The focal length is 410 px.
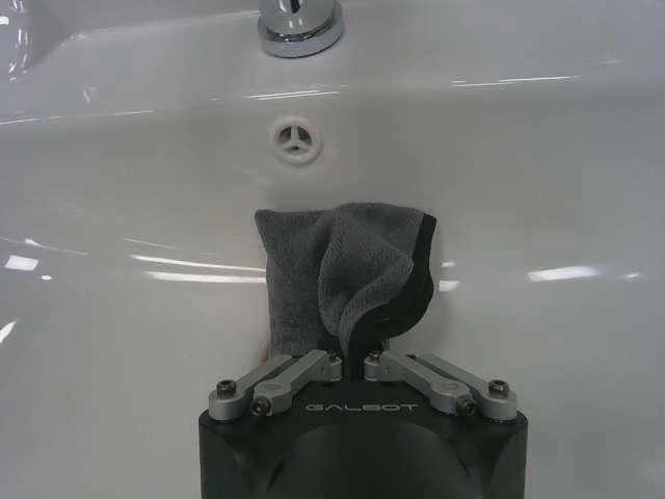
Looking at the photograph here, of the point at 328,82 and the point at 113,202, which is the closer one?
the point at 328,82

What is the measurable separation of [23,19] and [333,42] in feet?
0.671

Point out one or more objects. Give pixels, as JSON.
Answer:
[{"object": "nubby grey towel", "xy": [338, 274]}]

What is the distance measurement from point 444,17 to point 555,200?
114mm

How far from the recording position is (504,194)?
0.212m

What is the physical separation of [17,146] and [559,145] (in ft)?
0.965

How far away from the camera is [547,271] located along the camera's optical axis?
214 mm

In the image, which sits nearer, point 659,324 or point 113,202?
point 659,324

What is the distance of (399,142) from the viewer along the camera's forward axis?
0.675ft

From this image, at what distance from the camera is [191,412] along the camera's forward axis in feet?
0.786

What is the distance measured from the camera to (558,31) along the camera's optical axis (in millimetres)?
194

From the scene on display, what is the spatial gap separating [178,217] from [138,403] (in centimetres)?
11.7

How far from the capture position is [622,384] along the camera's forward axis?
0.641ft

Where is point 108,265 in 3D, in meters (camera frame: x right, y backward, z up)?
(-0.142, -0.263, -0.009)

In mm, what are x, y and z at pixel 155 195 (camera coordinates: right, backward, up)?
(-102, -241, 34)

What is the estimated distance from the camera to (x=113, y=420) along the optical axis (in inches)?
9.68

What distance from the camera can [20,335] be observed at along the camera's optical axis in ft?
0.898

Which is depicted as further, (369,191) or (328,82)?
(369,191)
